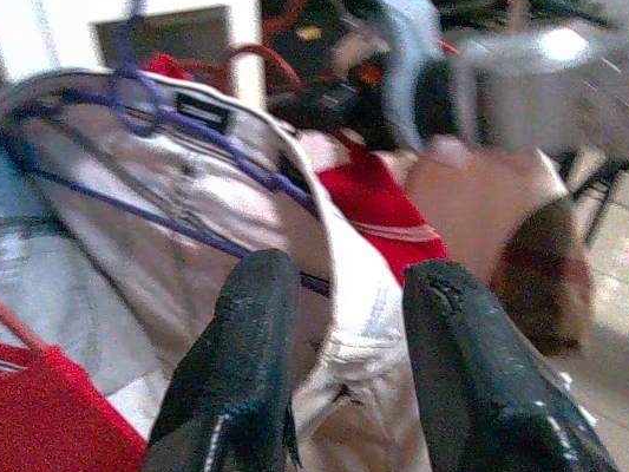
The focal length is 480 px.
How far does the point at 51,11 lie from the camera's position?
2.017 ft

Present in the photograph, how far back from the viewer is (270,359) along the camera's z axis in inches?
2.57

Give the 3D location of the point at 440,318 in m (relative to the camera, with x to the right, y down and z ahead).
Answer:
(0.020, 0.013, 0.075)

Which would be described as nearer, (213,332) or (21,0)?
(213,332)

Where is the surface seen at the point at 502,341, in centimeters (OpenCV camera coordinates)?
(2.6, 1.5, 6.6)

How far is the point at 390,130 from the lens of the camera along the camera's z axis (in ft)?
0.966

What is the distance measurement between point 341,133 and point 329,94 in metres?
0.026

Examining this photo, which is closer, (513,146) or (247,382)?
(247,382)

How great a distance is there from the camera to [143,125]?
249 mm

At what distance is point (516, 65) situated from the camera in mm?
238

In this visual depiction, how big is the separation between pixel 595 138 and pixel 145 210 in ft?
0.773

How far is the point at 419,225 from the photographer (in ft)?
1.079

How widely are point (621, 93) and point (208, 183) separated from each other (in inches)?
7.88

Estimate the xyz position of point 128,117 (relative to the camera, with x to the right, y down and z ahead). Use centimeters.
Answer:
(-9.8, -6.2, 25.0)

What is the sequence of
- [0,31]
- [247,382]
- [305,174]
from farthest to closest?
1. [0,31]
2. [305,174]
3. [247,382]

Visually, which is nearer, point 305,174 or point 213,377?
point 213,377

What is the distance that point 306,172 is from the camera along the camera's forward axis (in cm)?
22.1

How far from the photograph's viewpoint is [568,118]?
0.240 metres

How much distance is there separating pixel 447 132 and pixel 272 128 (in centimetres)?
11.0

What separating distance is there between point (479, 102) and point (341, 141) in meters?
0.095

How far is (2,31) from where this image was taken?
1.906ft

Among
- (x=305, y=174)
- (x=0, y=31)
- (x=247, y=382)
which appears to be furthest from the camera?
(x=0, y=31)

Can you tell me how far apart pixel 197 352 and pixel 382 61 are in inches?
9.82
